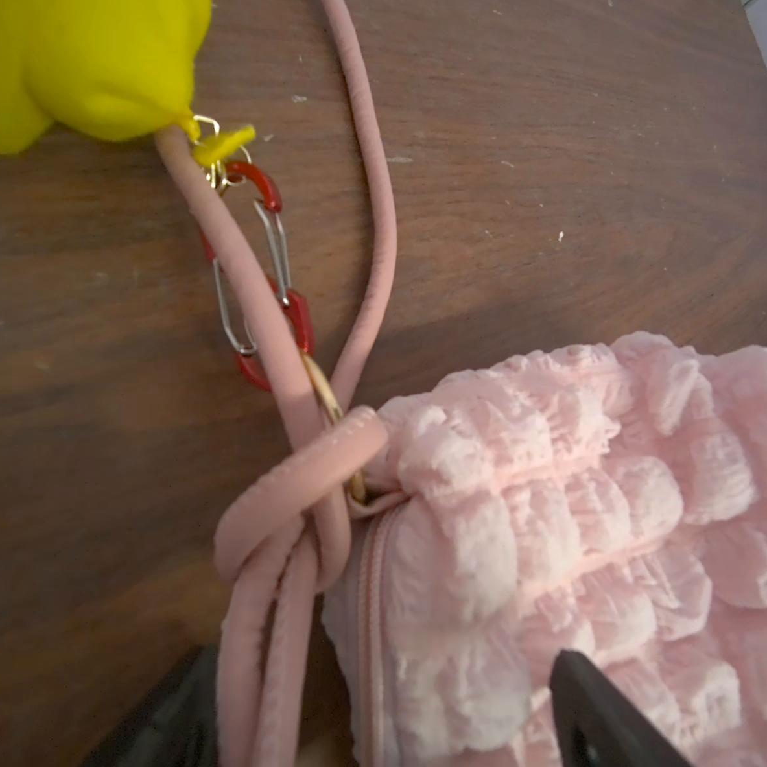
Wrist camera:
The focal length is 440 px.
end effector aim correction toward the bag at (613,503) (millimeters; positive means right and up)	+58, +14
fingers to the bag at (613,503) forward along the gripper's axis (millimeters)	26
